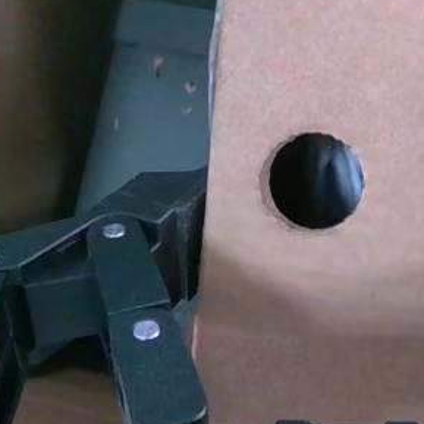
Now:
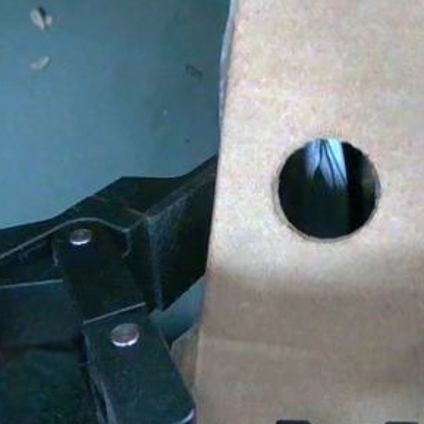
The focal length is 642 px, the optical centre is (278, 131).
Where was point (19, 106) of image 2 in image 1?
[177, 133]
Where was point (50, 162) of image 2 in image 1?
[190, 164]
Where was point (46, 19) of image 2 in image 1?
[195, 89]
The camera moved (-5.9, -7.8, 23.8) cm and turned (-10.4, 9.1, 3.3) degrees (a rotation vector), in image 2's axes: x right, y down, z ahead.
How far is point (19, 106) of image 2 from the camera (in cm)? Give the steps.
Same point in image 1: (177, 133)
Lens distortion: small
Corrected for the turn = (177, 133) rotated by (10.4, -9.1, -3.3) degrees = (63, 22)
Shift in y = 22 − 106 = -84 px
Pixels from centre = 22 − 131 = -109 px
Depth = (focal length × move down − pixels from centre × move ahead) / shift = (642 × (-7.8) − (-109) × 23.8) / (-84) = (-5007.6 − (-2594.2)) / (-84) = -2413.4 / (-84) = 28.7 cm
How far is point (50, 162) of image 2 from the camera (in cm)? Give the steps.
Same point in image 1: (190, 164)
Lens distortion: small
Corrected for the turn = (190, 164) rotated by (10.4, -9.1, -3.3) degrees = (80, 54)
Shift in y = 54 − 162 = -108 px
Pixels from centre = 54 − 131 = -77 px
Depth = (focal length × move down − pixels from centre × move ahead) / shift = (642 × (-7.8) − (-77) × 23.8) / (-108) = (-5007.6 − (-1832.6)) / (-108) = -3175 / (-108) = 29.4 cm
